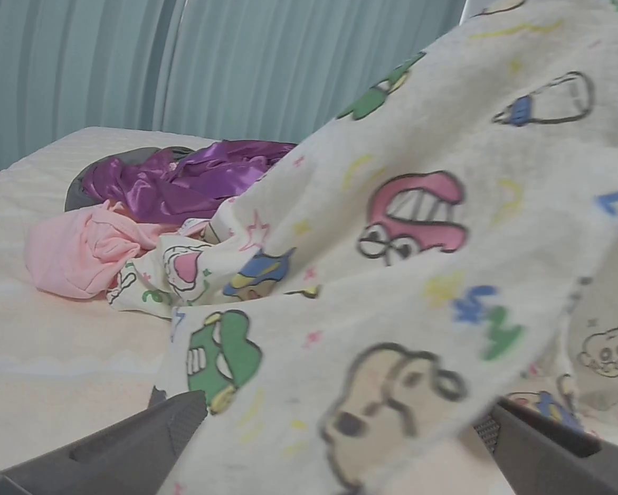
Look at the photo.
Operator: Please report the distance between the lens and the spot at pixel (401, 25). I need it in feet. A rough figure will do.
Robot: Approximately 5 feet.
Operator: Is the camera closer to the spot at pixel (358, 27) than to the spot at pixel (134, 361)?
Robot: No.
Operator: How far into the scene is the spot at pixel (299, 37), counting from the camera (feet)? A rough figure will do.
Robot: Approximately 4 feet.
Operator: Please compute the straight-line distance between the spot at pixel (168, 124) and the spot at pixel (446, 491). I need it in feet. A rough figure will do.
Robot: Approximately 5 feet.
Operator: Report the depth value at the spot at pixel (328, 50). I need it in feet. A rough figure will do.
Robot: Approximately 4 feet.
Operator: Which one is less deep in the scene, the spot at pixel (446, 491) or the spot at pixel (168, 124)?
Robot: The spot at pixel (446, 491).
